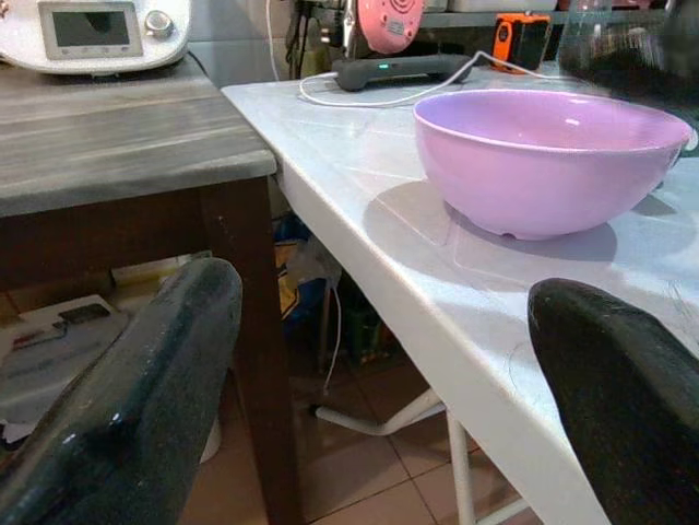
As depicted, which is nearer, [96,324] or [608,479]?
[608,479]

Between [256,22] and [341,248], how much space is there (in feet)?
2.797

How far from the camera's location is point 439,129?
0.221 m

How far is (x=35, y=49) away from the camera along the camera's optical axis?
0.600 meters

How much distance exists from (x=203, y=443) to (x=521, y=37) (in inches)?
31.12

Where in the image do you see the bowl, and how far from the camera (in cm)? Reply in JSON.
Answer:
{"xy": [545, 152], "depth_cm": 18.9}

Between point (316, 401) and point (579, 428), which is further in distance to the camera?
point (316, 401)

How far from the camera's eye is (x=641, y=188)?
0.207 m

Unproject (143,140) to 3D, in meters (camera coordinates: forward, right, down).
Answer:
(0.414, -0.196, -0.113)

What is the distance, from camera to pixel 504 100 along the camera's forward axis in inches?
12.14

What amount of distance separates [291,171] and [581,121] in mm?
218

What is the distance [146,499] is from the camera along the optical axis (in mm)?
61

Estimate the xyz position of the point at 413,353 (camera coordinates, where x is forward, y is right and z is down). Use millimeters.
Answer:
(226, 31, 47)

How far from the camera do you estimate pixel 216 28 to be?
92.9 cm

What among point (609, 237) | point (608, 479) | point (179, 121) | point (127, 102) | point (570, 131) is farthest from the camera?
point (127, 102)

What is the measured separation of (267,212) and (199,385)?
0.354 meters

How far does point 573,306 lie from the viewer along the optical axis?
0.084 metres

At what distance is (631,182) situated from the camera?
0.200 metres
